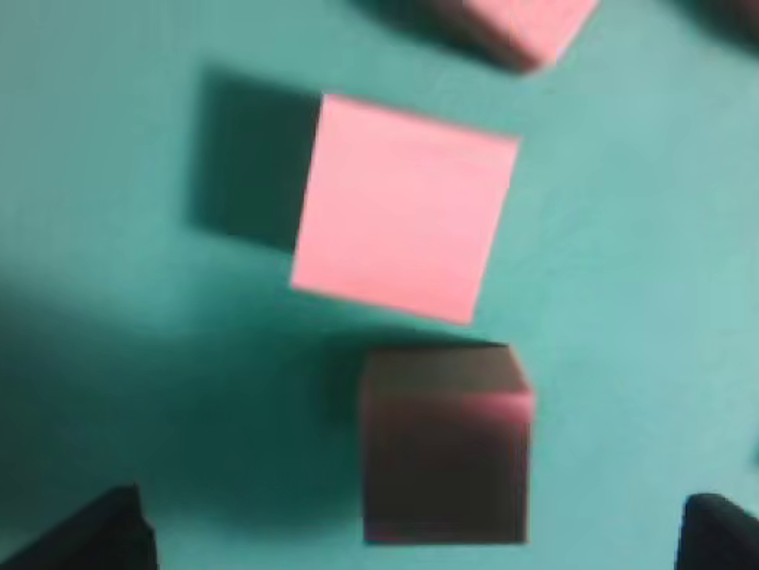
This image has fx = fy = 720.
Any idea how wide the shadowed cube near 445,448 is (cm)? Close to 2.9 cm.
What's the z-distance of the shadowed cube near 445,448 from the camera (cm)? 12.3 cm from the camera.
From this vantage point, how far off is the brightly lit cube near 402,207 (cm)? Estimated at 11.0 cm.
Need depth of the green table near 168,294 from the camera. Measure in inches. The depth is 5.7 in.
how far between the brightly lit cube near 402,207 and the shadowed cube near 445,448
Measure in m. Approximately 0.042 m.
